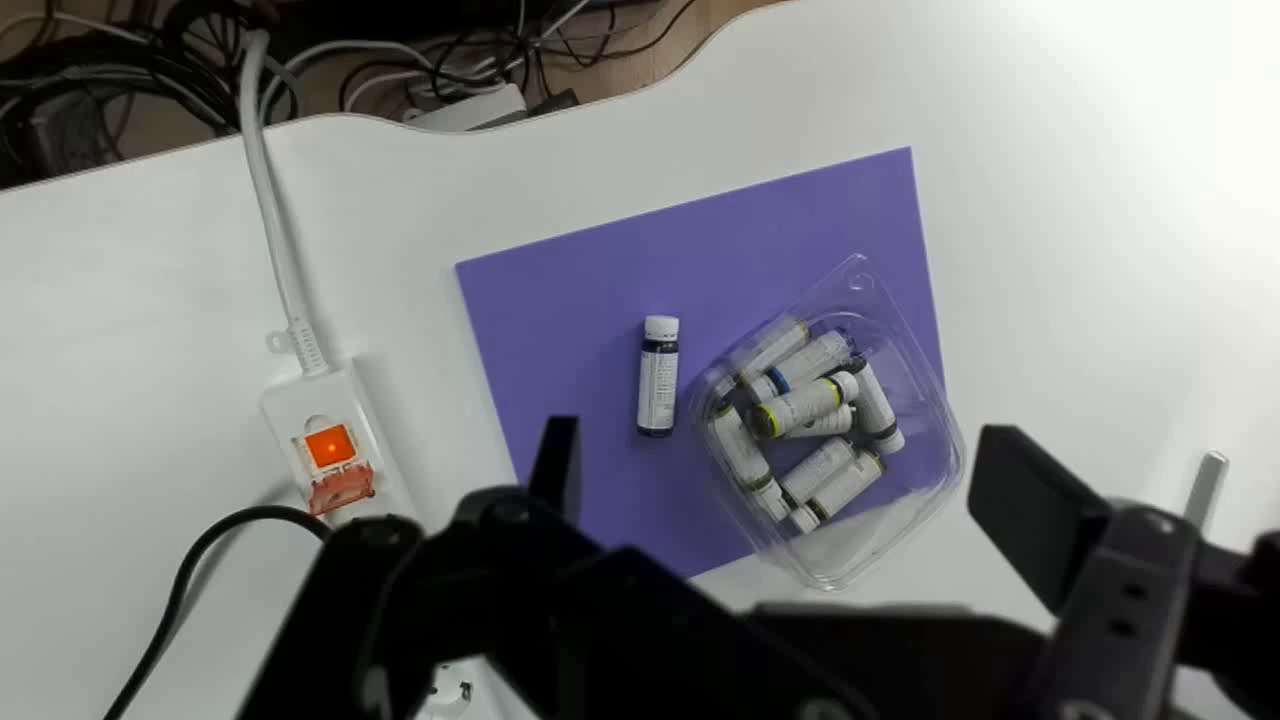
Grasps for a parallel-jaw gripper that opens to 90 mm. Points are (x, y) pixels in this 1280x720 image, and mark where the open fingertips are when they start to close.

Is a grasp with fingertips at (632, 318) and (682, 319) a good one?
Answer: Yes

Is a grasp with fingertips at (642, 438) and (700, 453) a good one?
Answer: No

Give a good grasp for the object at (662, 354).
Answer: [[622, 375], [684, 374]]

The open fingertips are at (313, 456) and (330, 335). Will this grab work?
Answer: No

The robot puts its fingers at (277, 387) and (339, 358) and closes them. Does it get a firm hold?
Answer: No

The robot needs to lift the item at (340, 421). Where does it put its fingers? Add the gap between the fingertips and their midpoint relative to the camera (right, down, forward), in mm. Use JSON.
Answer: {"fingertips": [[251, 384], [404, 421]], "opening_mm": 88, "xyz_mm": [-187, 23, 440]}

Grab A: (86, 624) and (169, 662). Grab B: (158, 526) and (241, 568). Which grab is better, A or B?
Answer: B

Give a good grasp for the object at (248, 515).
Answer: [[178, 527], [226, 562]]

